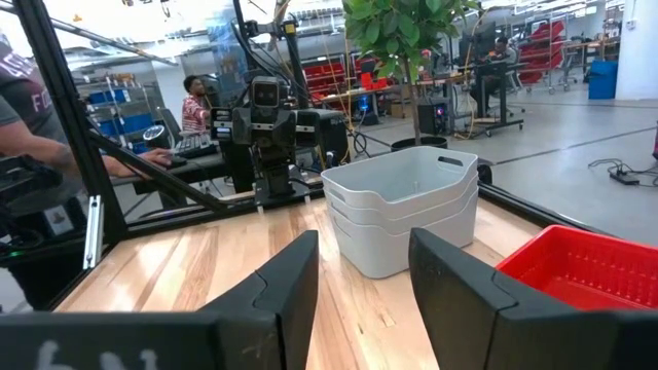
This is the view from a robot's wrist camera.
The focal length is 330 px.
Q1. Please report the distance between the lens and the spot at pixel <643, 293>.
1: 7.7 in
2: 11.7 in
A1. 2

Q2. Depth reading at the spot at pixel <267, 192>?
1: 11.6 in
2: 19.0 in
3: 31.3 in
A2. 3

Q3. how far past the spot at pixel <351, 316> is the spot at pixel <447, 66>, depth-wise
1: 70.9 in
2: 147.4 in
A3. 2

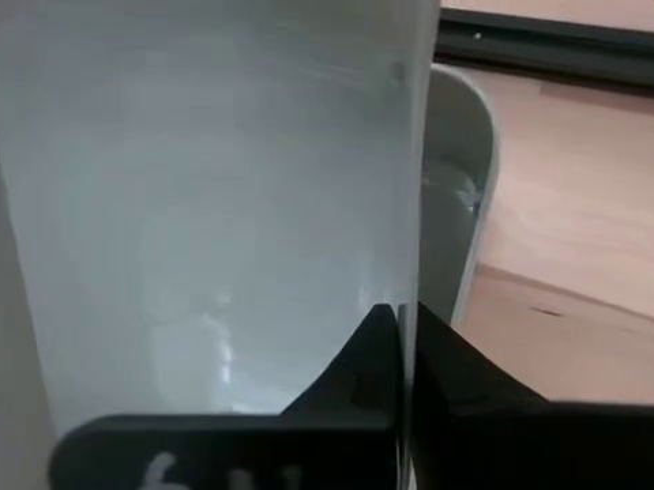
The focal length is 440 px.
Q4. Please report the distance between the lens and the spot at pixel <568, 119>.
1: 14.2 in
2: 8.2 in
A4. 2

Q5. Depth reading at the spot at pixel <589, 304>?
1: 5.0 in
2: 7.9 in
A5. 2

